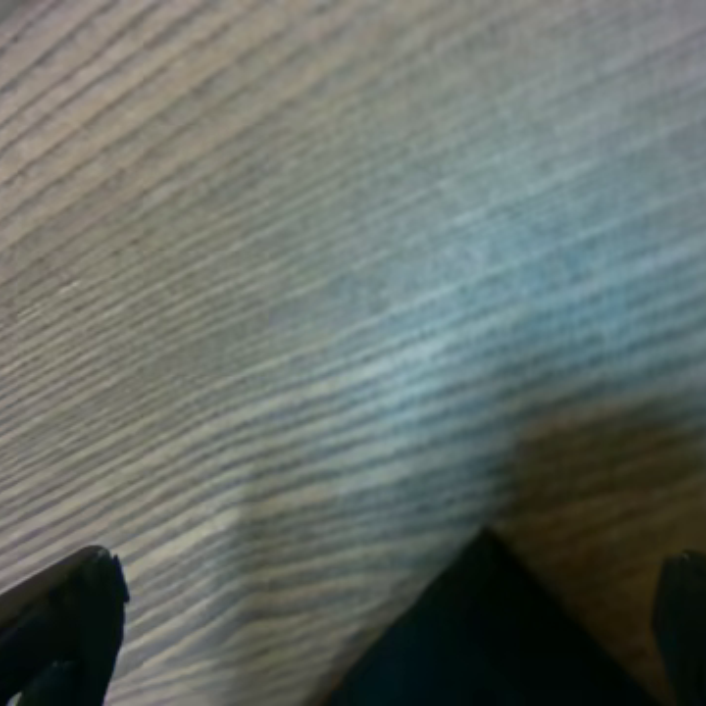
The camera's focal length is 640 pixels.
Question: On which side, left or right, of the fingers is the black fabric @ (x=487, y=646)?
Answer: right

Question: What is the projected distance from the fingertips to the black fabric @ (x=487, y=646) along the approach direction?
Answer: 1.3 cm

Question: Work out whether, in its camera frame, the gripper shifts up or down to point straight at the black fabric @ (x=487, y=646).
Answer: down

